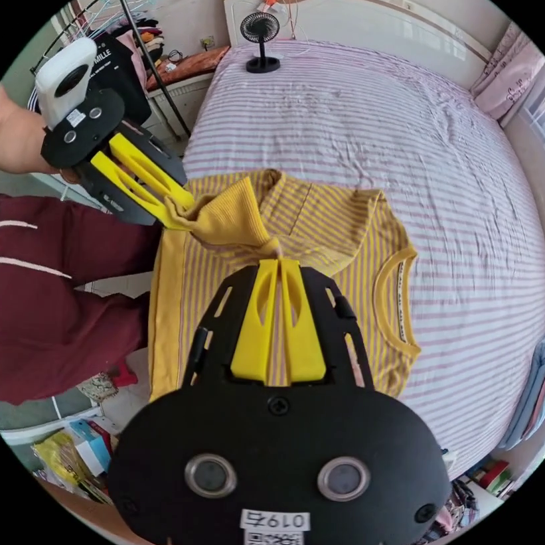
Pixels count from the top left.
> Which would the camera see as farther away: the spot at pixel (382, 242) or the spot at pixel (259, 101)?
The spot at pixel (259, 101).
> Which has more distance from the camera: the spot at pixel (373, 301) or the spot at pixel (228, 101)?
The spot at pixel (228, 101).
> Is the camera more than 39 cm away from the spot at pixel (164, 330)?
Yep.
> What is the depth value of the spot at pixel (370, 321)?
Roughly 46.0 cm.
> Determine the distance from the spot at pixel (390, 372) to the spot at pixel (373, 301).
Roughly 22.6 cm.
